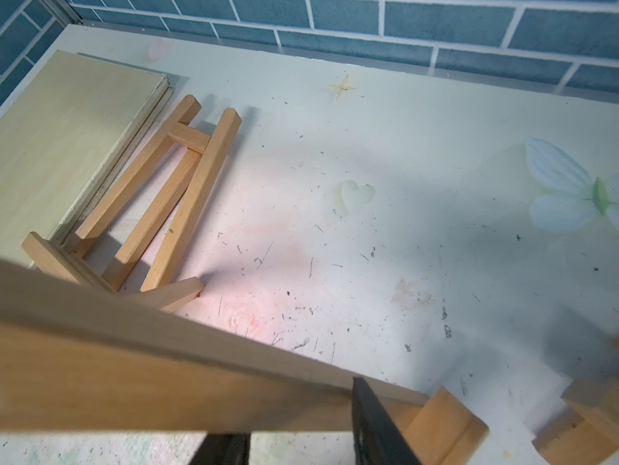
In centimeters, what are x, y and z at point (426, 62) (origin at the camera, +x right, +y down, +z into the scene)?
(13.5, -18.4, 31.9)

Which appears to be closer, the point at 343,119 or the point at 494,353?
the point at 494,353

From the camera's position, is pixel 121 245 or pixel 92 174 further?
pixel 92 174

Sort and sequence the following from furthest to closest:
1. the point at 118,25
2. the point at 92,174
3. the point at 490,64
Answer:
1. the point at 118,25
2. the point at 92,174
3. the point at 490,64

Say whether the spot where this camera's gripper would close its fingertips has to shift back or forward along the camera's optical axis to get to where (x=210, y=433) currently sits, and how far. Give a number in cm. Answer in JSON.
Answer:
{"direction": "back", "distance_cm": 2.8}

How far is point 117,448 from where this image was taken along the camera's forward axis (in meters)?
0.221

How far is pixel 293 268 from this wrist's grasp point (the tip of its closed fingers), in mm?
159

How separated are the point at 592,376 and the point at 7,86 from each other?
95.2 centimetres

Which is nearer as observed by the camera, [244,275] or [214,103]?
[244,275]

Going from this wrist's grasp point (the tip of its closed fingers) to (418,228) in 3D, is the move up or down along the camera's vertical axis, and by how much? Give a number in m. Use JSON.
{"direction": "up", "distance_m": 0.056}

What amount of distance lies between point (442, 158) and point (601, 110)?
0.442 feet

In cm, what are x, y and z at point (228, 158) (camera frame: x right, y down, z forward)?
(-10.1, -8.4, 31.9)

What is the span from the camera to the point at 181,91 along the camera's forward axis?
0.382 m

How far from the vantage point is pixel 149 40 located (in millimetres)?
453

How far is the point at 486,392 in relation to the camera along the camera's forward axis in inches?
7.46

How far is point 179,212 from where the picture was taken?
269 mm

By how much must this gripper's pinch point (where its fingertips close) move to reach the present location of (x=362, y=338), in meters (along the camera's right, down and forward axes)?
(0.048, 0.029, 0.124)

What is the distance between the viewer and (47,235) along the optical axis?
0.312 m

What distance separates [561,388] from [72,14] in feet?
3.121

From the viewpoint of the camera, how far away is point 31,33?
51.4 cm

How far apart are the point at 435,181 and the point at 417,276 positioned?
89 millimetres

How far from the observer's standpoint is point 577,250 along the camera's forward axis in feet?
0.698

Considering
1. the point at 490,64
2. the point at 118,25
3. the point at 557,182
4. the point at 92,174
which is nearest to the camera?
the point at 557,182

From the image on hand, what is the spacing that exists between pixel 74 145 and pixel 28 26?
382mm

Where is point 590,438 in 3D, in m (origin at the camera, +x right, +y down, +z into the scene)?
(0.162, 0.111, 0.157)

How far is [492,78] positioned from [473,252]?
0.620 feet

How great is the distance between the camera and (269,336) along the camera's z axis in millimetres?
231
